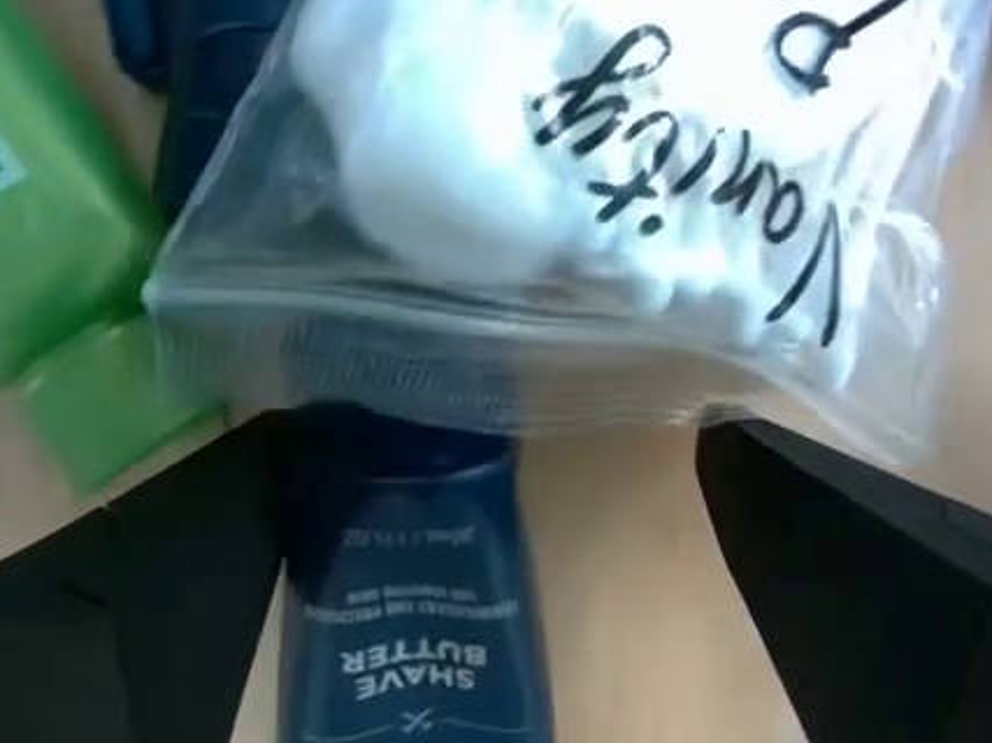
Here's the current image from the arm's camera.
the depth at the dark blue tube seen at [400, 593], in cm? Roughly is fine. 9 centimeters
Hey, is the white packet seen at [633, 163] within 7 centimeters of your fingertips right now? yep
For alignment with the dark blue tube seen at [400, 593], is a rightward move of the end effector required? nope
